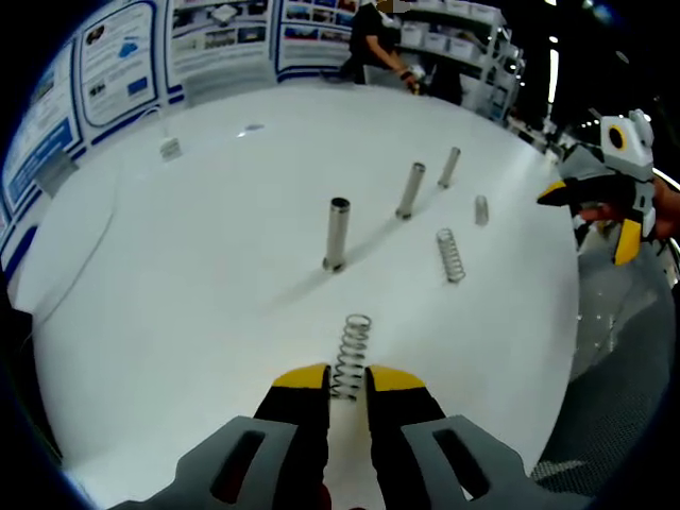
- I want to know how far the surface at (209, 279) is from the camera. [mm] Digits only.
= 150
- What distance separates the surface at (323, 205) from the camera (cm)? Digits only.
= 21.7
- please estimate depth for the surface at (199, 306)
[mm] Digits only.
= 135
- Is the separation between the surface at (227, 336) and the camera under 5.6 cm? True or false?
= false
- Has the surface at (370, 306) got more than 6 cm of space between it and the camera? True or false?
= true
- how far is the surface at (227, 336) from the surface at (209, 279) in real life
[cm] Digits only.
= 4.9
